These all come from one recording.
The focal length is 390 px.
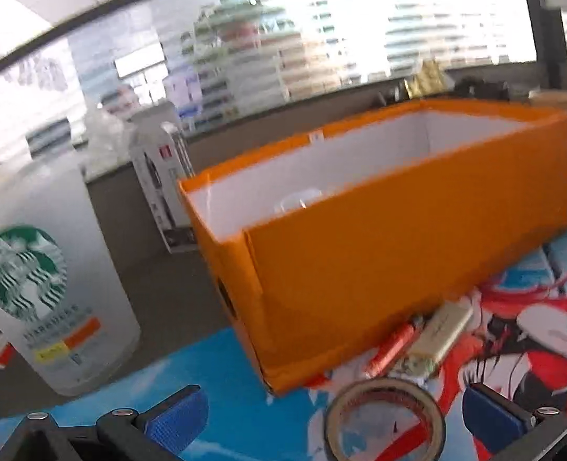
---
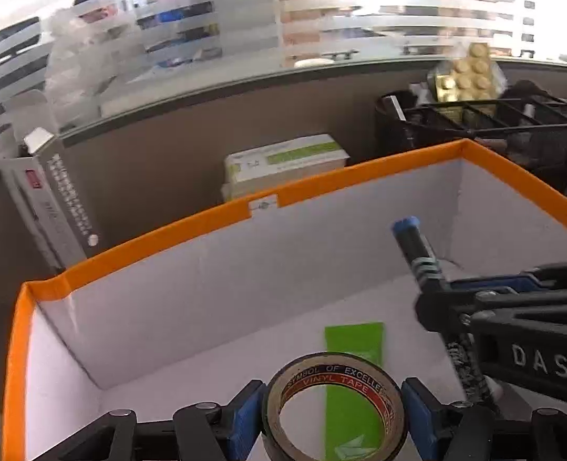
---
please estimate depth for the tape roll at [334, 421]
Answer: around 19.3 cm
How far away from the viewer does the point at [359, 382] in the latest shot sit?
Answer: around 13.5 cm
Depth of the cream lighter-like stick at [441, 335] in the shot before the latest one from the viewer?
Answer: around 21.2 cm
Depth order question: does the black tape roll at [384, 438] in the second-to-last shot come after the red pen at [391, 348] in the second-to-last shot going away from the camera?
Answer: no
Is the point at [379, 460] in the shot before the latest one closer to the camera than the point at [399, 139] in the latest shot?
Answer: yes
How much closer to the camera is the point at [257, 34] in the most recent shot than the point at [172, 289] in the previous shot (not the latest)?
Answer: 11.1 cm
